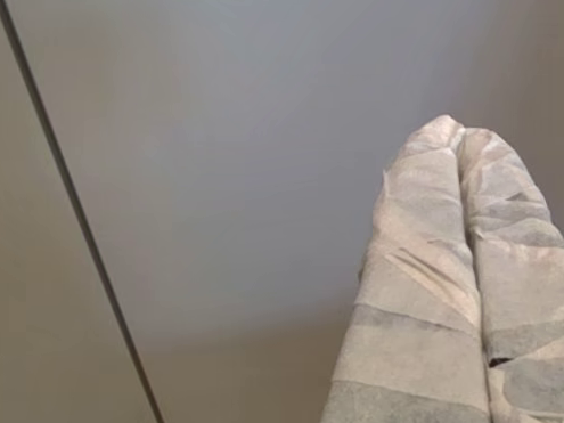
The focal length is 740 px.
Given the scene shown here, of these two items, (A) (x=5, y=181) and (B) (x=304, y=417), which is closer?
(A) (x=5, y=181)

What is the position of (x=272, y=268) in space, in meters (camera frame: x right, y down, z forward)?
(-0.005, 0.034, 0.453)

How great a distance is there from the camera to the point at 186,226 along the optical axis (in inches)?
16.36

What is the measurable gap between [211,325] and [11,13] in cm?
22.2

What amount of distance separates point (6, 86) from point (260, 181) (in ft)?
0.43

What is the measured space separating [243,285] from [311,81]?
0.457ft

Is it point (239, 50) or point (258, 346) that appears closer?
point (239, 50)

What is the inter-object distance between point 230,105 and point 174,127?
0.095ft

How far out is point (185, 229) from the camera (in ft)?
1.36

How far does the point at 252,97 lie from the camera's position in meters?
0.38

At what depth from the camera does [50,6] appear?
32.3cm

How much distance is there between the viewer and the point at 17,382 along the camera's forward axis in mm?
455

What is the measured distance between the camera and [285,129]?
0.39 meters

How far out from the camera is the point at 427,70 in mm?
390

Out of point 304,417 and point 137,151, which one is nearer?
point 137,151

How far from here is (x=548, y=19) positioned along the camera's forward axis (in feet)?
1.27

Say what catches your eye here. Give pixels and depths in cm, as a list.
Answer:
- cabinet [231,1]: 34.0 cm

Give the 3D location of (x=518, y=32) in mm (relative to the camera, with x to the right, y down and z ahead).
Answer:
(128, -97, 389)
